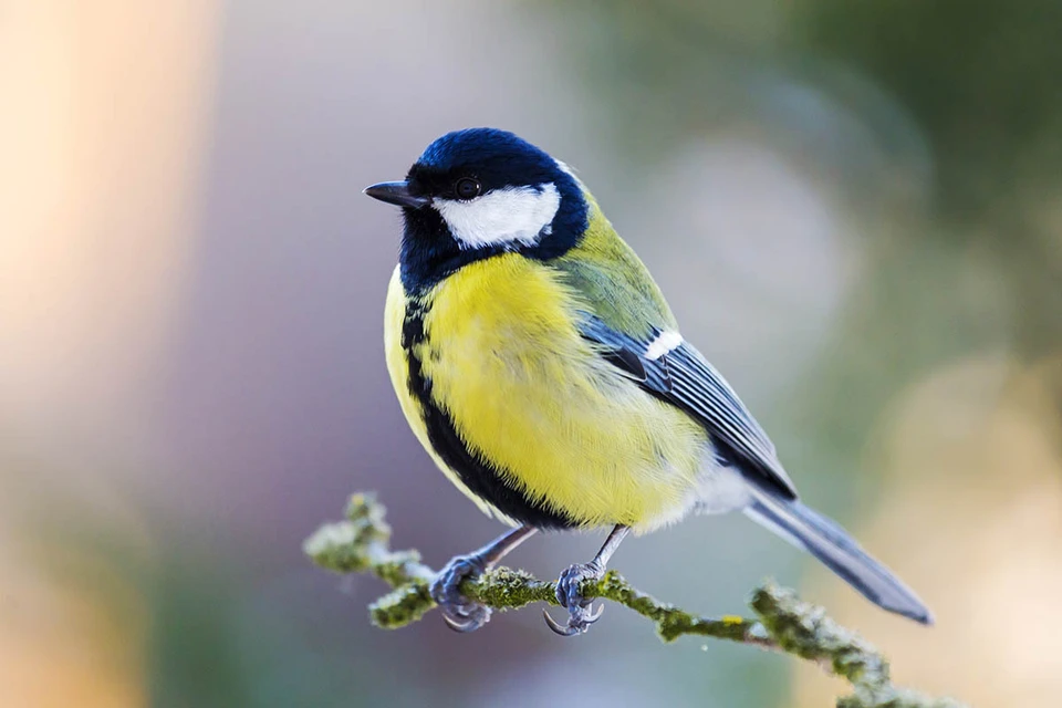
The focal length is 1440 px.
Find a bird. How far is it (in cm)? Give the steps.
Location: (568, 379)
Edges: (391, 185), (922, 623)
Size in the image = √((922 − 391)² + (623 − 185)²) = 688 px
Actual size ≈ 12.4 cm
Depth = focal length × actual size / size in the image = 1440 × 12.4 / 688 = 26.0 cm
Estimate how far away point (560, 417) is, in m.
0.246
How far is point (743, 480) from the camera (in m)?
0.291
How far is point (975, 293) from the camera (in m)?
0.288
